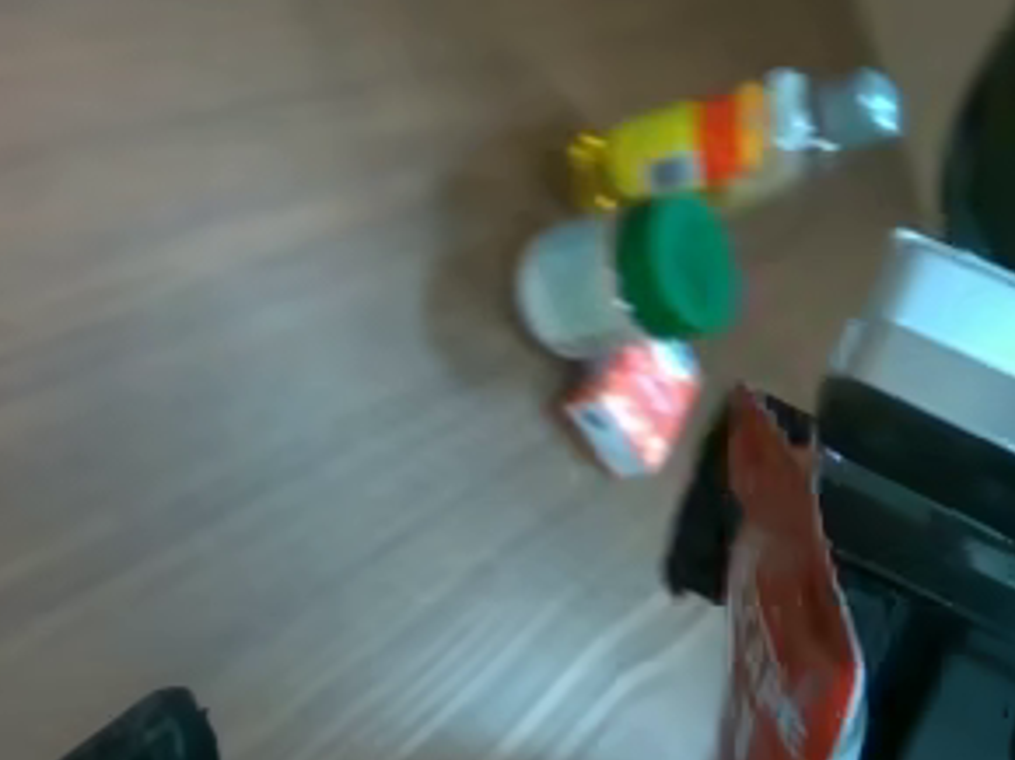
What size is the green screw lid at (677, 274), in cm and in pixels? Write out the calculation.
True span ≈ 6.2 cm
Endpoints: (677, 197), (677, 337)
Apparent span = 337 - 197 = 140 px
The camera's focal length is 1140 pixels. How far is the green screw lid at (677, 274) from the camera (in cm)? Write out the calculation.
Distance from the camera = focal length × true span / apparent span = 1140 × 6.2 / 140 = 50.5 cm
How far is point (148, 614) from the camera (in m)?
0.366
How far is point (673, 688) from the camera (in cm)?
57.4
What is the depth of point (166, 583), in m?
0.373
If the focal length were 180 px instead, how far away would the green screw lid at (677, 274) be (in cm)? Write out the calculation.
Distance from the camera = focal length × true span / apparent span = 180 × 6.2 / 140 = 8.0 cm
